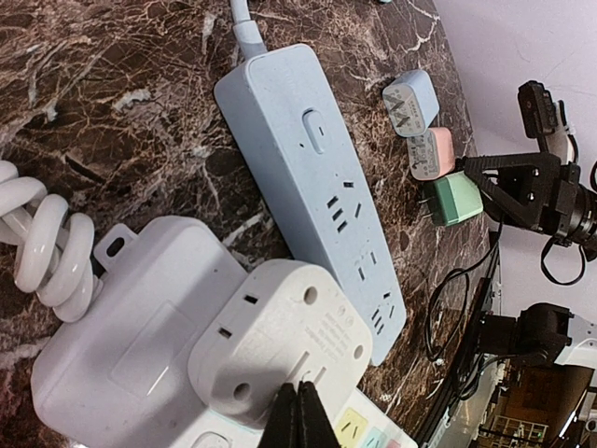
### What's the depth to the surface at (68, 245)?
Around 6.6 cm.

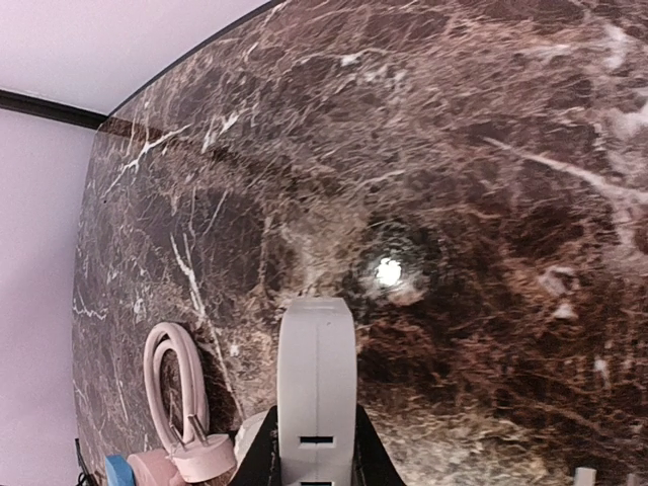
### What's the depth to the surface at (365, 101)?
Around 14.2 cm.

